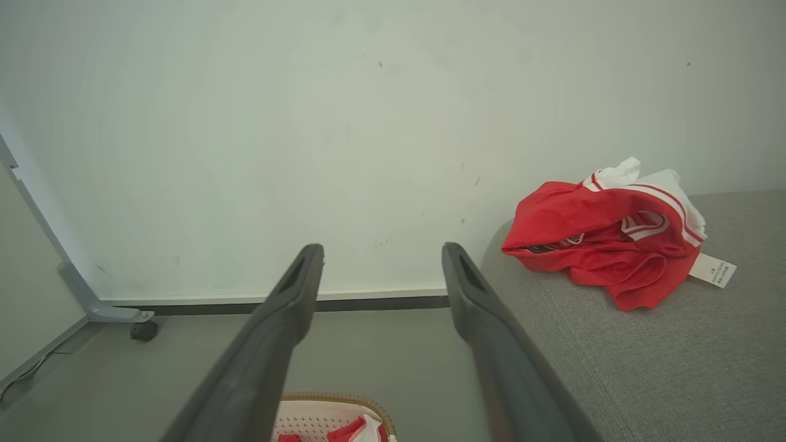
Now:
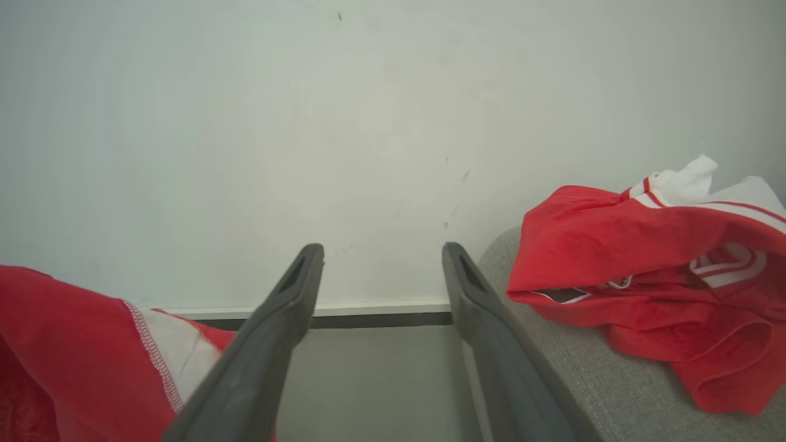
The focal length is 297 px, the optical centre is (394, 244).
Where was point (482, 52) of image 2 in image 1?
[486, 86]
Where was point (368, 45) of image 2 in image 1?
[400, 84]
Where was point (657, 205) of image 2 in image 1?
[599, 189]
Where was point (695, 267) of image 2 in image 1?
[624, 228]
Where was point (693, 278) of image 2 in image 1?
[625, 236]
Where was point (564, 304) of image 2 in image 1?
[538, 255]
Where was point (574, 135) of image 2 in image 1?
[562, 145]
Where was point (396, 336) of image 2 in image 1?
[421, 316]
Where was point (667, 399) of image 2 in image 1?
[602, 307]
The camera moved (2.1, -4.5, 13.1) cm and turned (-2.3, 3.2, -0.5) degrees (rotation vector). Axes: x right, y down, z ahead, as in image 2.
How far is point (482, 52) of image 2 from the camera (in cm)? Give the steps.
In image 1: (486, 86)
Lens distortion: small
Without the rotation = (486, 86) rotated by (2.3, -3.2, 0.5) degrees = (471, 74)
Shift in y = 74 - 52 = 22 px
Pixels from centre = 74 - 244 = -170 px
Depth = (focal length × move down - pixels from centre × move ahead) / shift = (297 × (-4.5) - (-170) × 13.1) / 22 = (-1336.5 - (-2227)) / 22 = 890.5 / 22 = 40.5 cm
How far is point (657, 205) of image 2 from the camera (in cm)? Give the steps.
In image 1: (599, 189)
Lens distortion: too large to triangulate
Depth by eye ≈ 21.3 cm
